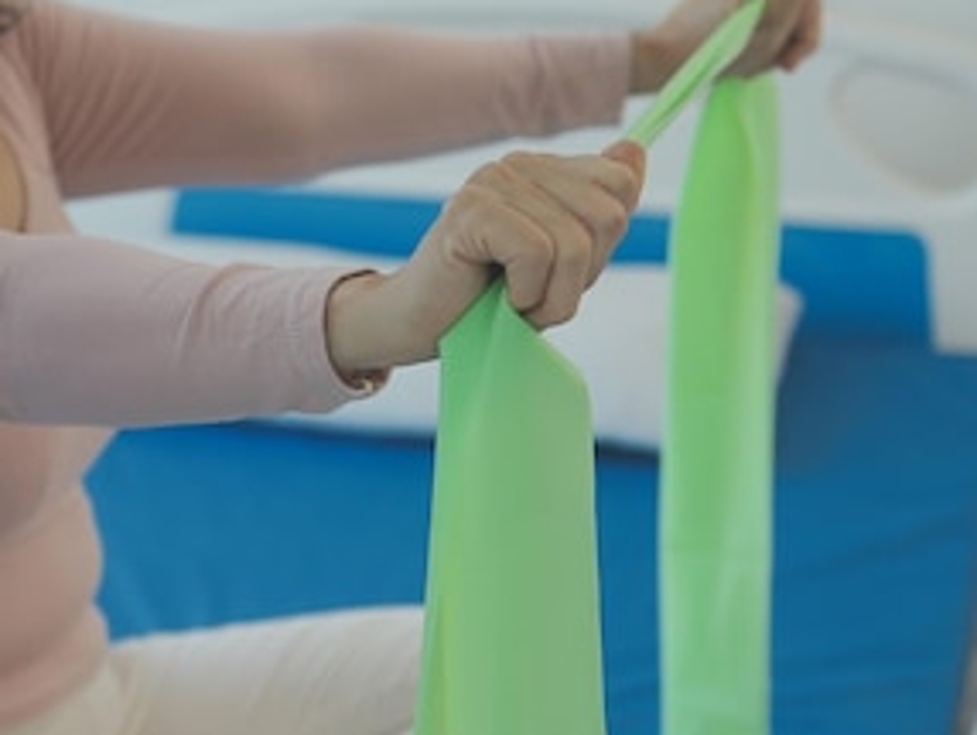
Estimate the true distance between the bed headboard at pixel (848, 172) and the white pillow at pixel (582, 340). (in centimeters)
It's about 41cm.
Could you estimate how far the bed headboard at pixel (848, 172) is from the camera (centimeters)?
That's 383cm.
